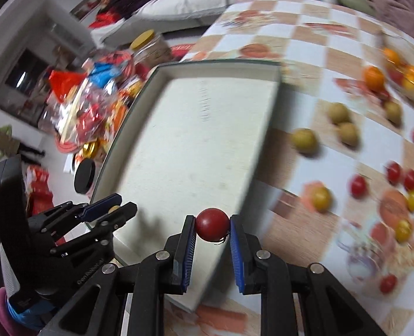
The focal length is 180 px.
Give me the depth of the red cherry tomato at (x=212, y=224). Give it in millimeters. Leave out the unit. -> 109
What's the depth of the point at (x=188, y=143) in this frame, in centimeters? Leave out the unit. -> 22.5
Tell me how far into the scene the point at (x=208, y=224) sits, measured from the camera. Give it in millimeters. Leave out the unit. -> 109
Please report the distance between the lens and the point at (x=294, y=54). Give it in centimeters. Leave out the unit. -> 21.3
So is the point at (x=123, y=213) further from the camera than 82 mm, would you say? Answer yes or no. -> Yes
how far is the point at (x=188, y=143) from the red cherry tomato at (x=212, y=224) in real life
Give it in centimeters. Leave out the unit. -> 13.6
